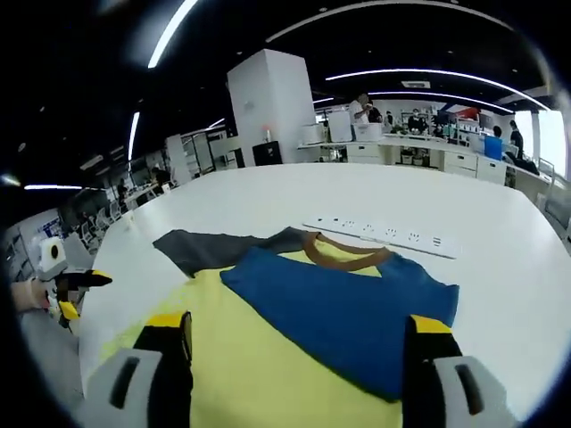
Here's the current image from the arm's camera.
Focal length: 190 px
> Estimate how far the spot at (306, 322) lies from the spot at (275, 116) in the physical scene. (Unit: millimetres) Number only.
2606
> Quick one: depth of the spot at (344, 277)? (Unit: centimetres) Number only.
22.6
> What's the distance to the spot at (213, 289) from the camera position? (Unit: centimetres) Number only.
24.3
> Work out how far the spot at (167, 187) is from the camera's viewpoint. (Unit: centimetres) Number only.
125.6
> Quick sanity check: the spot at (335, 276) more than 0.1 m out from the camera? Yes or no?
yes
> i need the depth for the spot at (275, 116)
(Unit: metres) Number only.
2.217
